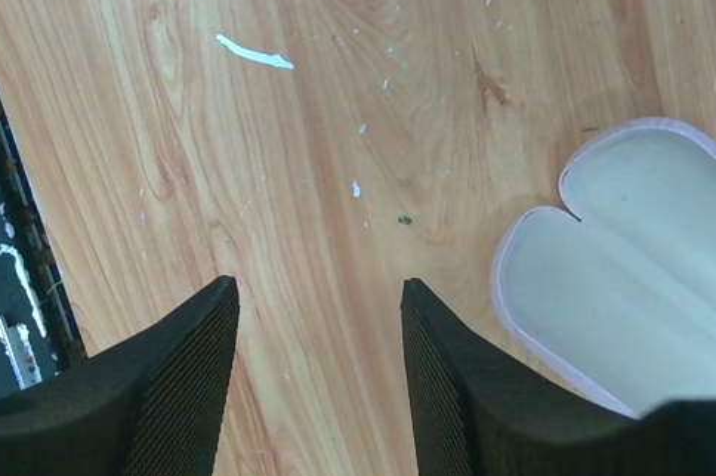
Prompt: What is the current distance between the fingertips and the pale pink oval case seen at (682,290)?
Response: 20.3 centimeters

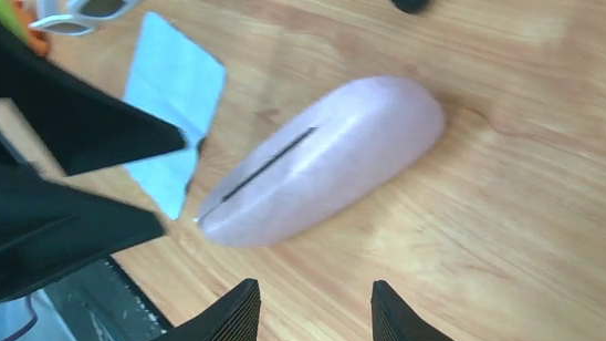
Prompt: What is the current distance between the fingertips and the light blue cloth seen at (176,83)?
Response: 30.6 centimeters

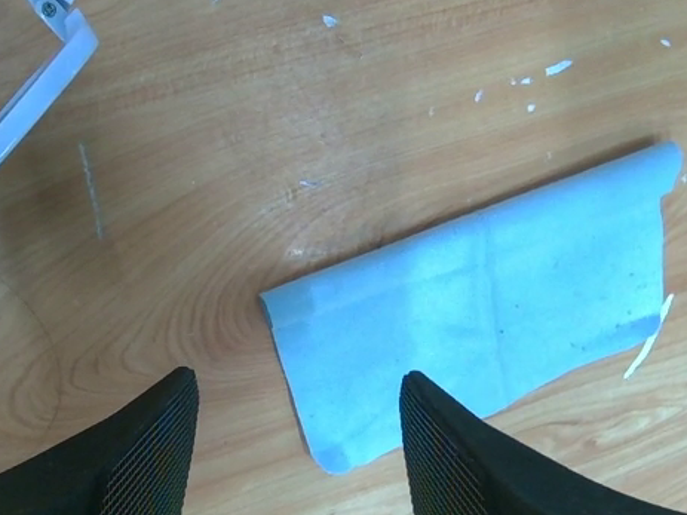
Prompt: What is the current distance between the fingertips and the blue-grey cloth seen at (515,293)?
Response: 8.9 centimeters

